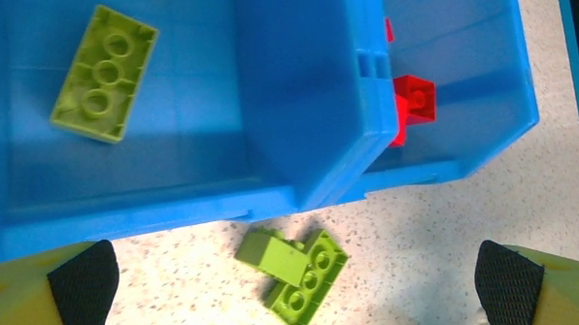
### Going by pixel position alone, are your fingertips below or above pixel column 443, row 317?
above

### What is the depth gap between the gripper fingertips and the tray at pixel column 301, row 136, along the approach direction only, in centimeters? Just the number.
11.3

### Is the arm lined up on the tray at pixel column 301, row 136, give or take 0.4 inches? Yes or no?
no

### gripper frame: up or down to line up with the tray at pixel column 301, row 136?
down

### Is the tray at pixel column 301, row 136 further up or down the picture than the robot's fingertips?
up

